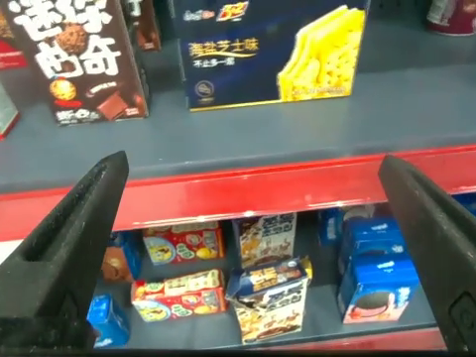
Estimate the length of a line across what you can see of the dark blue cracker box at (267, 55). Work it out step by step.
True span ≈ 15.2 cm
Edge pixels: (180, 55), (358, 55)
Apparent span = 358 − 180 = 178 px
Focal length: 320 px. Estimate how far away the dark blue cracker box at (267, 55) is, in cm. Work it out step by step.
Distance = focal length × true span ÷ apparent span = 320 × 15.2 ÷ 178 = 27.3 cm
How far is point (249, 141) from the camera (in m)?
0.27
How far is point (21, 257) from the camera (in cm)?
7.7
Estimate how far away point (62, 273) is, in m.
0.08
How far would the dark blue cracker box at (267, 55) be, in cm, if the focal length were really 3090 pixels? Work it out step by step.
Distance = focal length × true span ÷ apparent span = 3090 × 15.2 ÷ 178 = 263.9 cm
